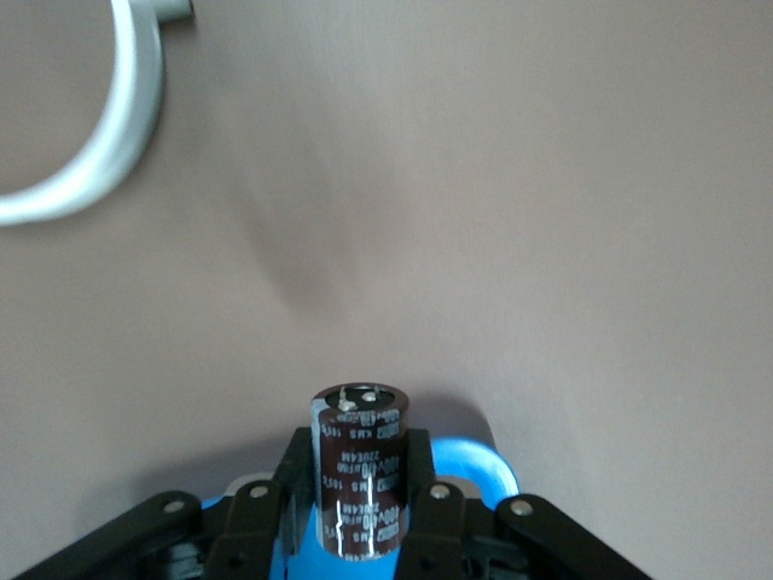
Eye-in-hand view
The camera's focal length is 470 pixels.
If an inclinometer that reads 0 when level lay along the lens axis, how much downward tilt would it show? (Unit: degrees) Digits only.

78

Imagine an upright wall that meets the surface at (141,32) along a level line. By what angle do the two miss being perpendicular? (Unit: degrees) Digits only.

83

